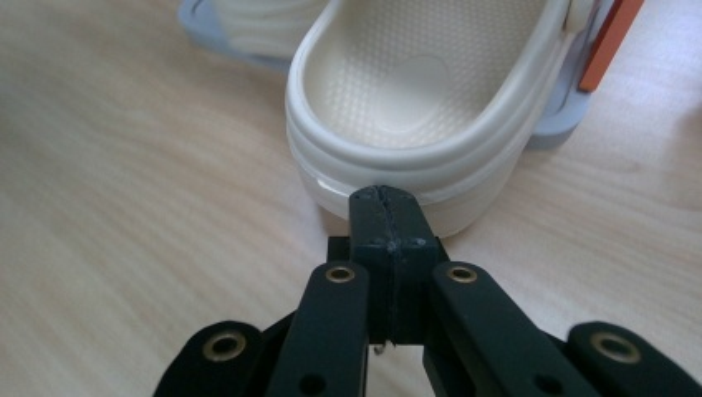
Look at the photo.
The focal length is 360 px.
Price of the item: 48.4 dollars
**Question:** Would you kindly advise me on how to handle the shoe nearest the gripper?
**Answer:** Grip it gently by its rim and lift it slowly, keeping it level.

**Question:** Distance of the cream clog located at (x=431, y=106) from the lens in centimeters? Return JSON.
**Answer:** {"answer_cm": 13.3}

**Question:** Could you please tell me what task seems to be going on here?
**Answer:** Gripping or moving a shoe

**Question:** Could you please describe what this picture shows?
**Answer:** A black gripper is in front of a cream clog-style shoe on a light wood-grain surface, with another cream item, grey-blue pieces and an orange piece partly in view behind it.

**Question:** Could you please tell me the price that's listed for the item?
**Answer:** 48.4 dollars

